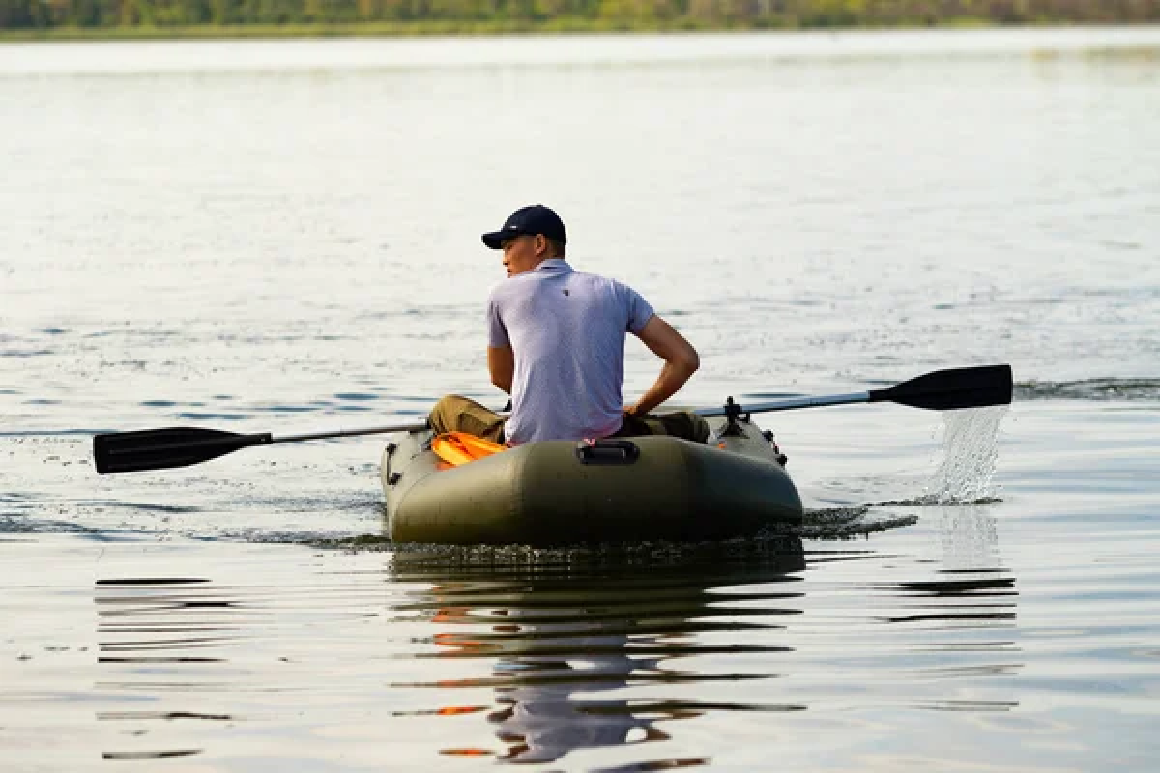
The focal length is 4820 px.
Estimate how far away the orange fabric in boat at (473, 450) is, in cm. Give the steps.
Opposite edges: (439, 459), (503, 445)
Physical size ≈ 27.3 cm
Apparent size = √((503 - 439)² + (459 - 445)²) = 66 px
Distance = focal length × physical size / apparent size = 4820 × 27.3 / 66 = 1993.7 cm
